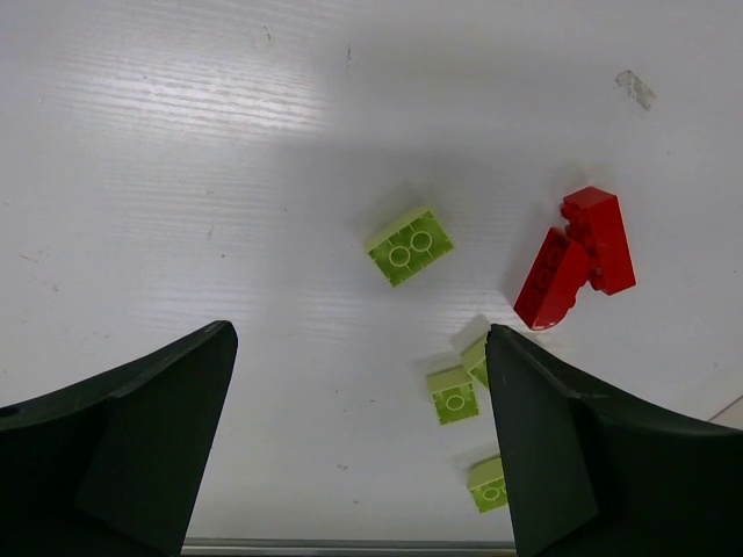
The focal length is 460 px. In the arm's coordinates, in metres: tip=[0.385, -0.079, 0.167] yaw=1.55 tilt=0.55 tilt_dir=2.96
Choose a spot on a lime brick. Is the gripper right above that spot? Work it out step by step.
Lime brick: pixel (485, 484)
Spot straight below the gripper: (341, 230)
Offset right in the picture ≈ 0.109 m
Offset up in the picture ≈ -0.202 m
Picture right, in the arm's axes = (cos(yaw), sin(yaw)) = (cos(1.55), sin(1.55)) = (0.021, 1.000)
Picture up, in the arm's axes = (-sin(yaw), cos(yaw)) = (-1.000, 0.021)
Move = offset right × picture right + offset up × picture up = 0.109 × (0.021, 1.000) + (-0.202) × (-1.000, 0.021) = (0.204, 0.105) m
New position = tip + move = (0.385, -0.079) + (0.204, 0.105) = (0.589, 0.026) m
Length of the move = √(0.204² + 0.105²) = 0.229 m
Lined up (within 0.02 m)? 0.229 ≥ 0.02, so no
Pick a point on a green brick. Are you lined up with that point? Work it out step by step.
Green brick: pixel (411, 243)
Spot straight below the gripper: (341, 230)
Offset right in the picture ≈ 0.042 m
Offset up in the picture ≈ -0.004 m
Picture right, in the arm's axes = (cos(yaw), sin(yaw)) = (cos(1.55), sin(1.55)) = (0.021, 1.000)
Picture up, in the arm's axes = (-sin(yaw), cos(yaw)) = (-1.000, 0.021)
Move = offset right × picture right + offset up × picture up = 0.042 × (0.021, 1.000) + (-0.004) × (-1.000, 0.021) = (0.005, 0.042) m
New position = tip + move = (0.385, -0.079) + (0.005, 0.042) = (0.390, -0.037) m
Length of the move = √(0.005² + 0.042²) = 0.042 m
Lined up (within 0.02 m)? 0.042 ≥ 0.02, so no
